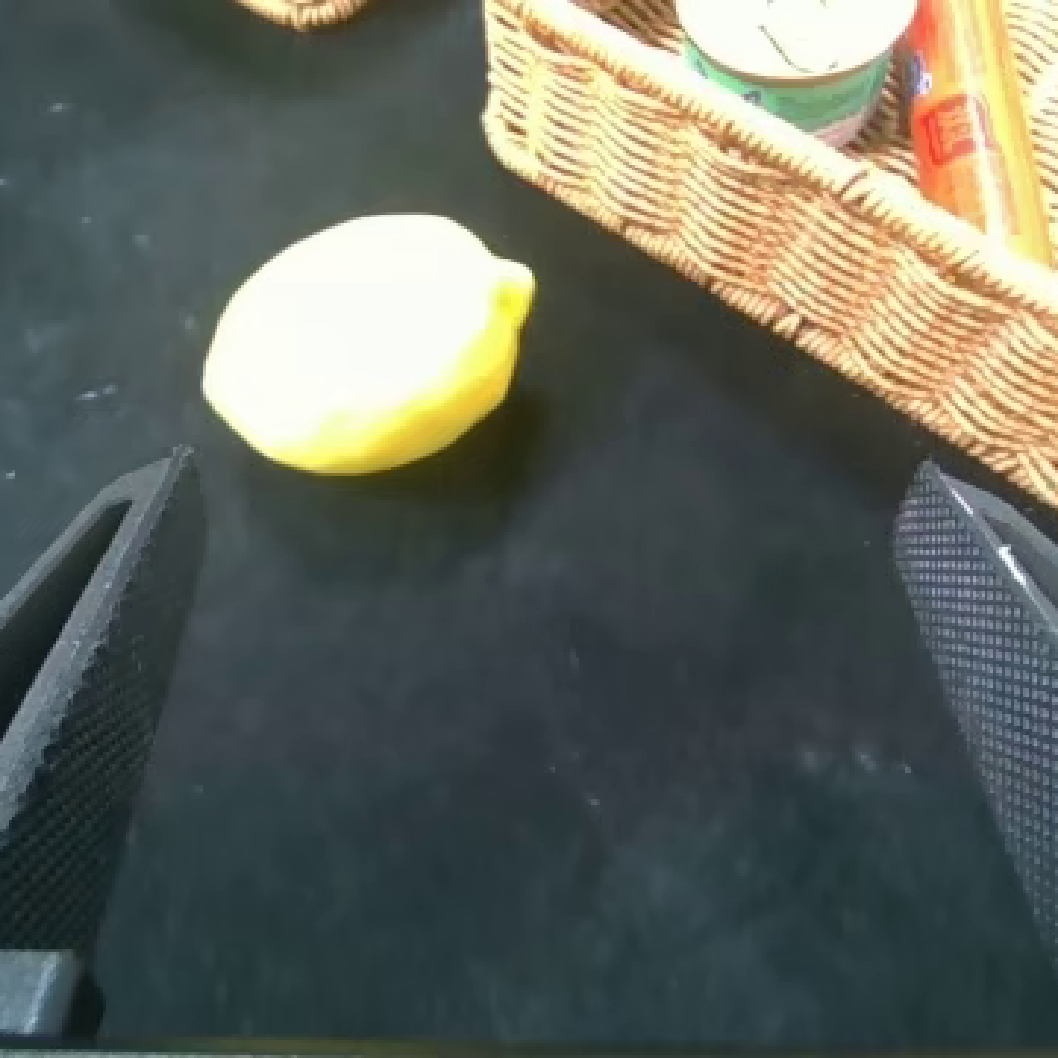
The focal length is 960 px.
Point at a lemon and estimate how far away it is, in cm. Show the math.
Pixel: (362, 342)
Edge pixels: (226, 307), (511, 378)
Size in the image = √((511 - 226)² + (378 - 307)²) = 294 px
True size ≈ 8.0 cm
Distance from the camera = focal length × true size / size in the image = 960 × 8.0 / 294 = 26.1 cm
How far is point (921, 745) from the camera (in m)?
0.23
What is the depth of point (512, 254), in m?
0.30
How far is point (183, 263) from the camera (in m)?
0.31
